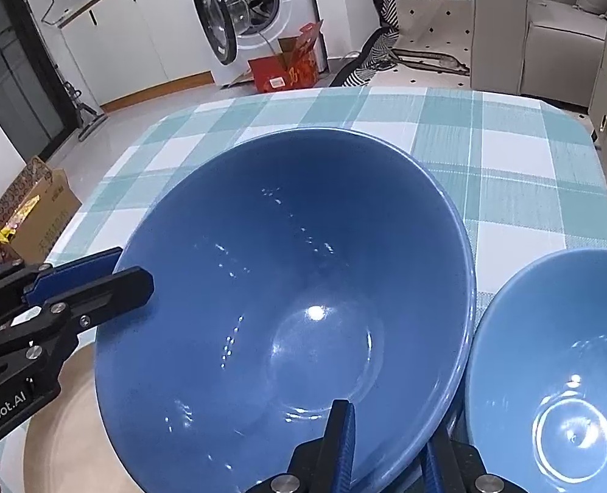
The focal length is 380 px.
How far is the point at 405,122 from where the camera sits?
413 millimetres

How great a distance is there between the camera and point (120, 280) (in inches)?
6.05

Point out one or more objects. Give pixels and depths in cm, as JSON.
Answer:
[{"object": "paler small bowl", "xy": [604, 407], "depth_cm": 14.9}]

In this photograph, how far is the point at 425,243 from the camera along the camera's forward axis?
0.139 metres

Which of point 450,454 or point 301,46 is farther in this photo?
point 301,46

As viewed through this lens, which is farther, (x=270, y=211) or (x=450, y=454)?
(x=270, y=211)

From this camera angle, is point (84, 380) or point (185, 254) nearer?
point (185, 254)

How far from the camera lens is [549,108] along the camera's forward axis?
1.255ft

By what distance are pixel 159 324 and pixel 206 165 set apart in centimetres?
8.3

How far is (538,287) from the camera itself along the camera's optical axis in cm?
15.3

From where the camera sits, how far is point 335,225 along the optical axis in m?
0.184

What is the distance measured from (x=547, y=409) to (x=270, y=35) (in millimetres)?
1774

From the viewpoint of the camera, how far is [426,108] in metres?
0.425

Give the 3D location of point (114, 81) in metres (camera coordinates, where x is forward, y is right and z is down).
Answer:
(2.166, -1.341, -1.178)

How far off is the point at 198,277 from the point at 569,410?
22.3 cm

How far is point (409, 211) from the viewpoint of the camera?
0.148 metres

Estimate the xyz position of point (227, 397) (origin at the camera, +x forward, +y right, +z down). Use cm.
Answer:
(18.0, -4.2, 7.5)

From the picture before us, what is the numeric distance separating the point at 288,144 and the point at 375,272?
75mm
